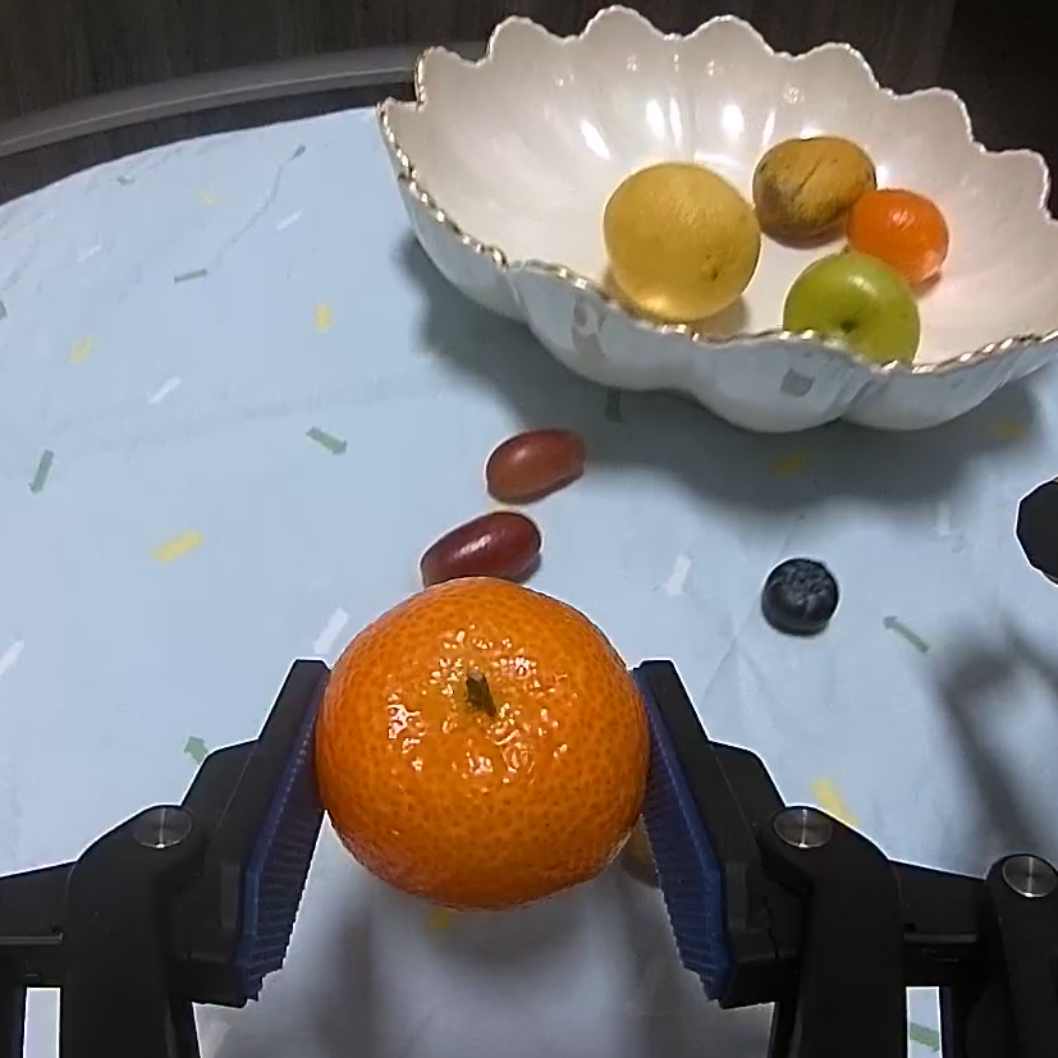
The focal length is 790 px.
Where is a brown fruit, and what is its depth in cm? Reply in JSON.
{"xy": [536, 461], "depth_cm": 23.1}
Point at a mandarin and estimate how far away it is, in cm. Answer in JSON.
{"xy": [479, 738], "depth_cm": 8.9}
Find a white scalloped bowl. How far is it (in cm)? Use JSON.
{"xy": [514, 143], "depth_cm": 33.4}
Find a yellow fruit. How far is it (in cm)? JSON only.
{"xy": [678, 224], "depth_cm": 24.1}
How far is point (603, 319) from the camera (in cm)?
19.5
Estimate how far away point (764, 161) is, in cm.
31.4
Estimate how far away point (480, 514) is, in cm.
23.2
